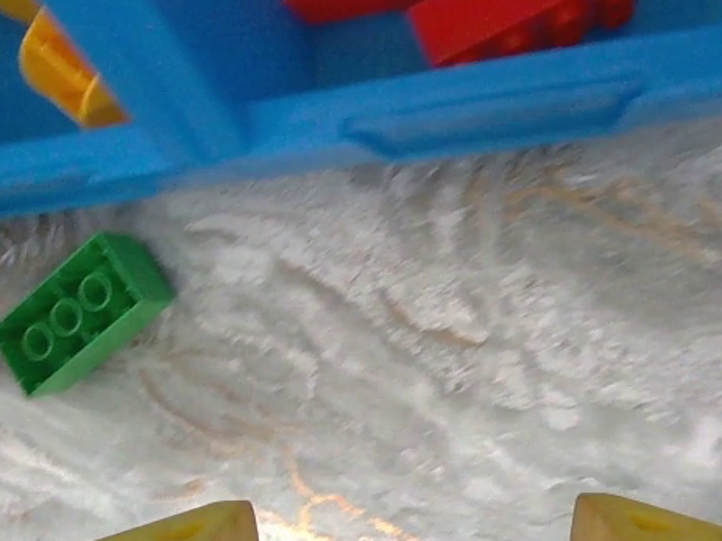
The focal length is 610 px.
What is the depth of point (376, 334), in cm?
21.6
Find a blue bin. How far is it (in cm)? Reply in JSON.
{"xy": [173, 7], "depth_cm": 13.5}
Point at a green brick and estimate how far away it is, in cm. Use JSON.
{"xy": [92, 304], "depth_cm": 22.0}
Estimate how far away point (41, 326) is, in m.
0.225
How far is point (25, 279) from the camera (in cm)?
25.3
